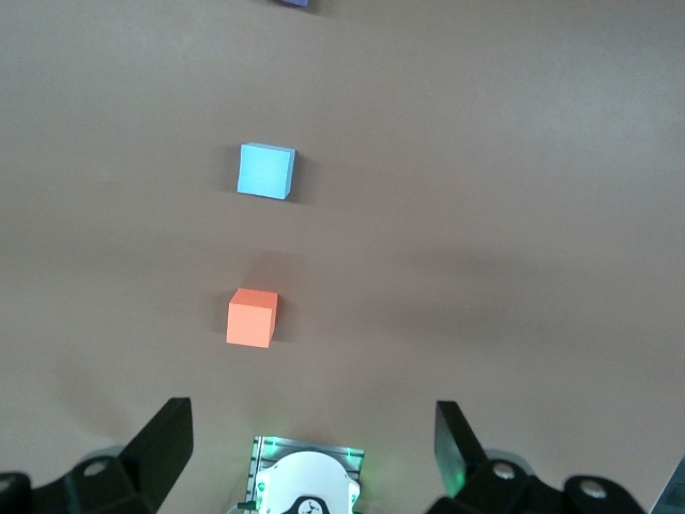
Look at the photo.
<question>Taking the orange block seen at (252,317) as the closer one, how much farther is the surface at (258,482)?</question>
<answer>14.8 centimeters.</answer>
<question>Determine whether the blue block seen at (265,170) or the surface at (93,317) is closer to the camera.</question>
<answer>The blue block seen at (265,170).</answer>
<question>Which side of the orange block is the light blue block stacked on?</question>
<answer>The light blue block is not stacked on the orange block; the two sit apart on the grey surface.</answer>
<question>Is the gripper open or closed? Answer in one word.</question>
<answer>Open</answer>
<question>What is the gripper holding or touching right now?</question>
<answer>The gripper is not holding or touching any of the blocks.</answer>
